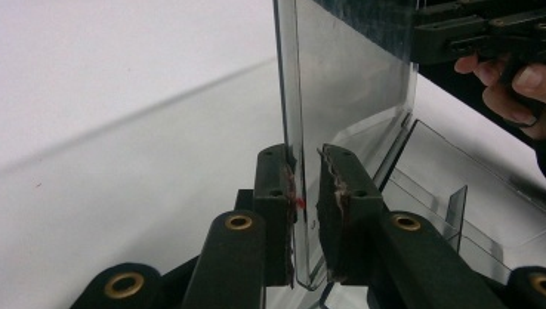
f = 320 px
[INFO] line length the spot at (x=39, y=24) to the spot at (x=250, y=136) (mm): 162
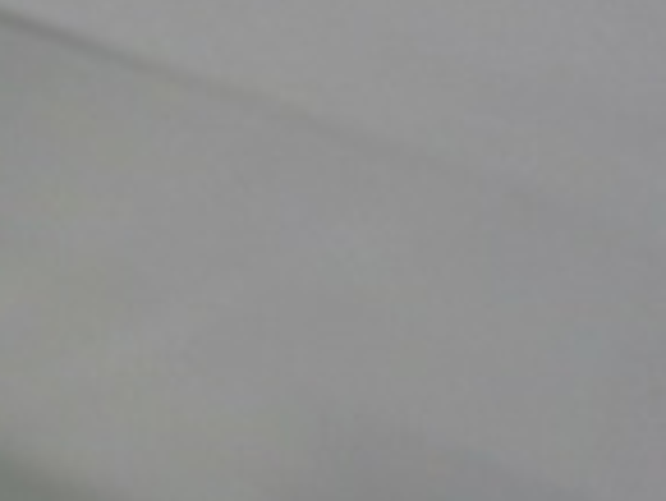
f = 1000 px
[INFO] line length the spot at (x=365, y=250) to the spot at (x=107, y=434) (mm): 75
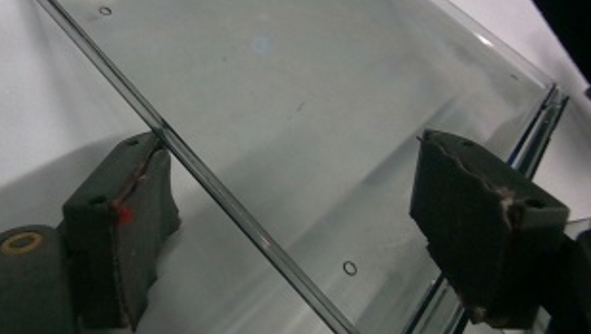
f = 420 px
[INFO] line length the spot at (x=48, y=112) to the spot at (x=530, y=288) (mm): 105
